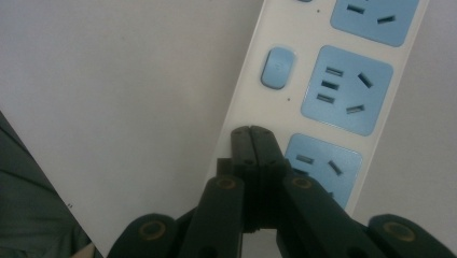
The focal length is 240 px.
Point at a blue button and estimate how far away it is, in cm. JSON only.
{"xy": [277, 67], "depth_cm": 10.5}
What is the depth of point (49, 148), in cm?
14.1
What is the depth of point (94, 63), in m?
0.139
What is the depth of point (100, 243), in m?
0.142
